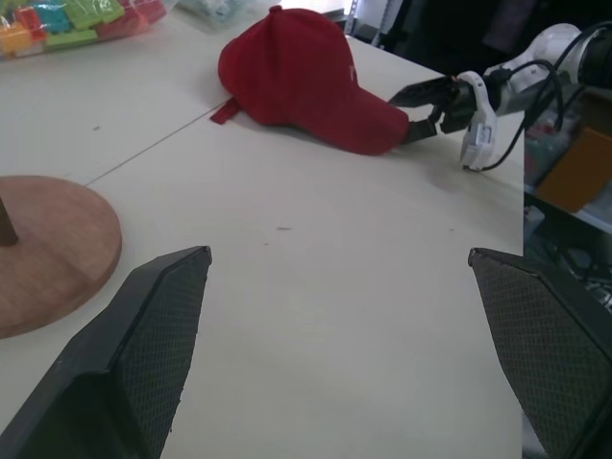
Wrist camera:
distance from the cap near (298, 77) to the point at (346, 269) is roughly 246 millimeters
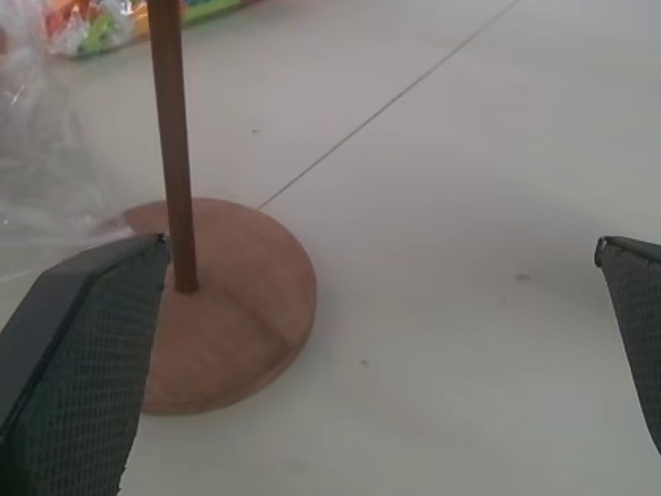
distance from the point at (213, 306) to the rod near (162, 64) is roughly 126 millimeters
